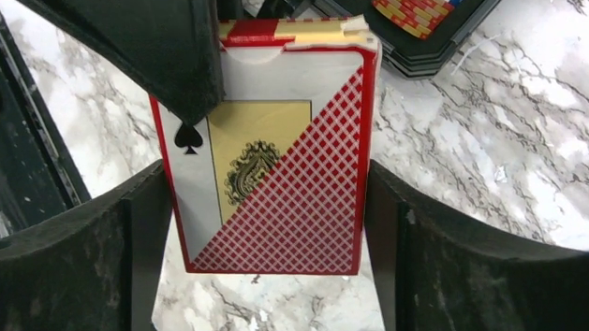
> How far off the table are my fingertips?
5.8 in
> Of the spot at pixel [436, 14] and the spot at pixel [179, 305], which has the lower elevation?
the spot at pixel [179, 305]
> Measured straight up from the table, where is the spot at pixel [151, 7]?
8.1 in
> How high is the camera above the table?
11.5 in
